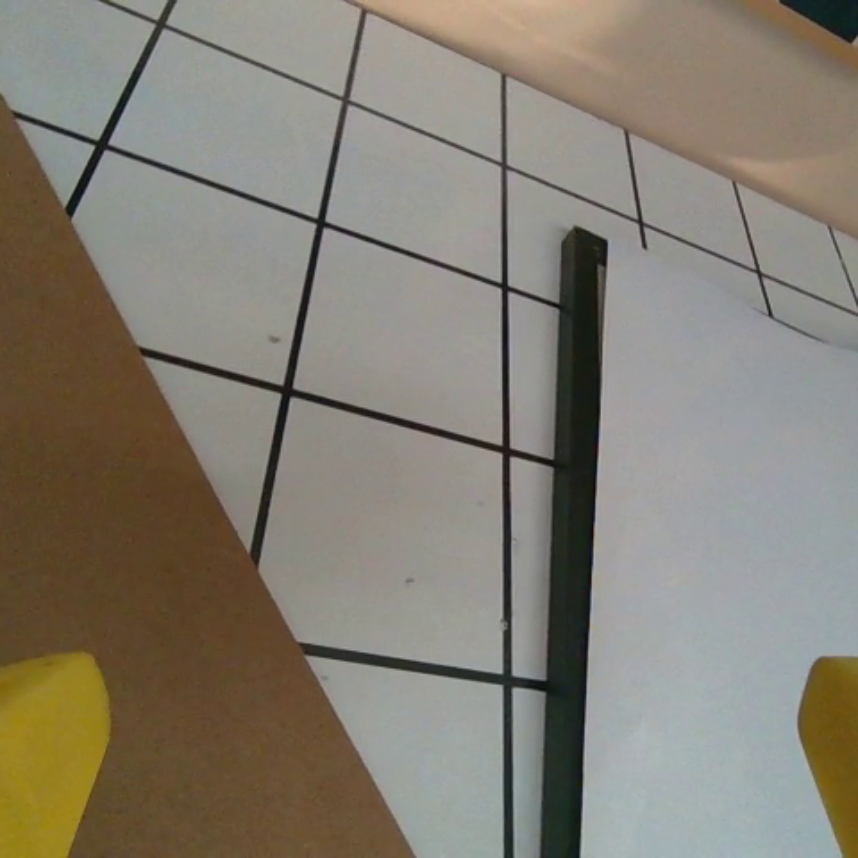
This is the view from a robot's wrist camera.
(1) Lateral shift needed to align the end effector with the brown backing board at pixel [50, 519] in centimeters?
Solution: left: 12.7 centimetres
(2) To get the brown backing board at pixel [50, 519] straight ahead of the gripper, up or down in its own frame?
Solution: down
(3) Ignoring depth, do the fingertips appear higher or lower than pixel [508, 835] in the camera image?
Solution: higher
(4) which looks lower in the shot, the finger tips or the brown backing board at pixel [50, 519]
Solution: the finger tips
